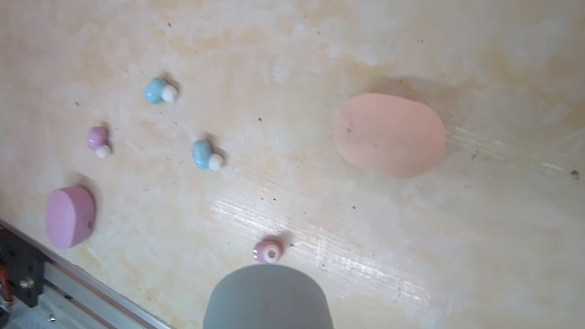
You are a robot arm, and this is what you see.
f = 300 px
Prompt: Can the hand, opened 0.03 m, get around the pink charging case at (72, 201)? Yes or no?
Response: No.

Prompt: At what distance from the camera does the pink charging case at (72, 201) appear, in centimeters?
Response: 28.1 cm.

